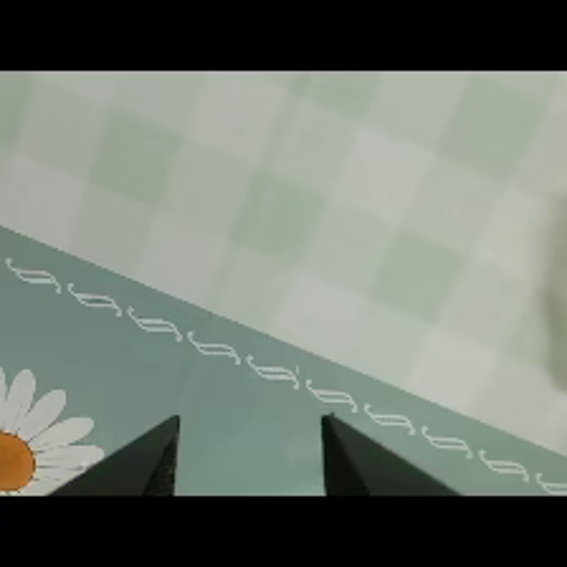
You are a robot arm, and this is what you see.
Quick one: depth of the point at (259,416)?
roughly 337 mm
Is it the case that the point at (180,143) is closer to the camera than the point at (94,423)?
yes
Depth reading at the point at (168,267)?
roughly 314 mm
